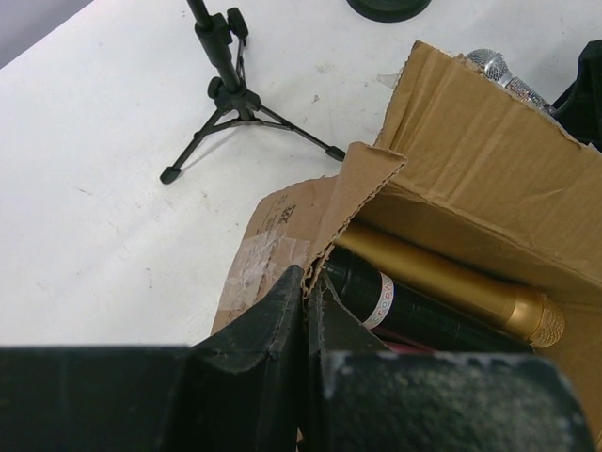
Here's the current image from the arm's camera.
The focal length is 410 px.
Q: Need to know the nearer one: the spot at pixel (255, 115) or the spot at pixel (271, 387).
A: spot at pixel (271, 387)
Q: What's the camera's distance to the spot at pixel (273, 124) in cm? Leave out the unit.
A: 44
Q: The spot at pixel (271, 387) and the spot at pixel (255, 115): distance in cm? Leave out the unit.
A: 42
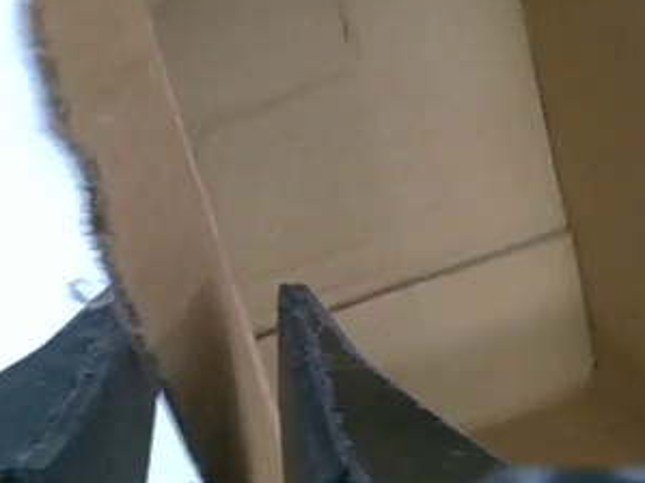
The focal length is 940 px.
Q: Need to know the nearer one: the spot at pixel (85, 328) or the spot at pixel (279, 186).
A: spot at pixel (85, 328)
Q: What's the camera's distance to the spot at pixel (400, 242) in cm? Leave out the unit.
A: 33
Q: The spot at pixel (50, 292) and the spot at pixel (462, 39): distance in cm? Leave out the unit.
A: 16
